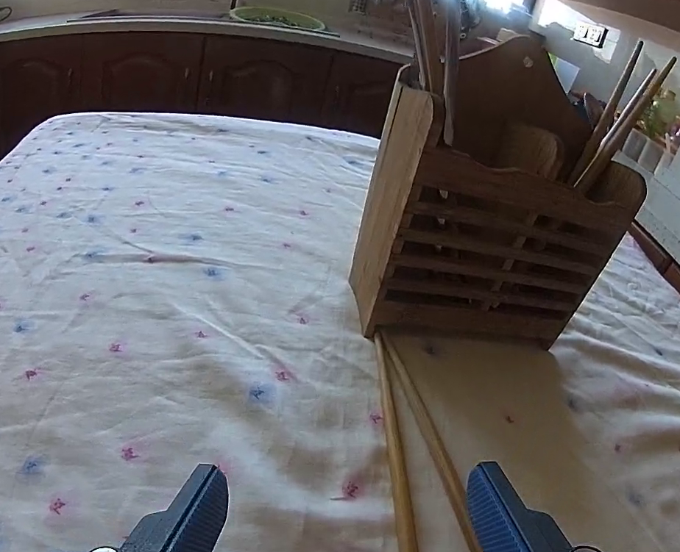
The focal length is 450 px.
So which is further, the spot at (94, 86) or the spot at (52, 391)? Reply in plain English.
Given the spot at (94, 86) and the spot at (52, 391), the farther one from the lens is the spot at (94, 86).
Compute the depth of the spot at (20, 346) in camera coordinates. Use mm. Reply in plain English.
Looking through the camera, the spot at (20, 346) is about 189 mm away.
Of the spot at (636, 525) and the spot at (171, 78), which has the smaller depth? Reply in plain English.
The nearer to the camera, of the spot at (636, 525) and the spot at (171, 78), is the spot at (636, 525).
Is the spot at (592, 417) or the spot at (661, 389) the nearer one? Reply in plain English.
Of the spot at (592, 417) and the spot at (661, 389), the camera is closer to the spot at (592, 417).
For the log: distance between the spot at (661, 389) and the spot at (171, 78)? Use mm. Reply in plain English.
A string stretched from the spot at (661, 389) to the spot at (171, 78) would measure 1271 mm.
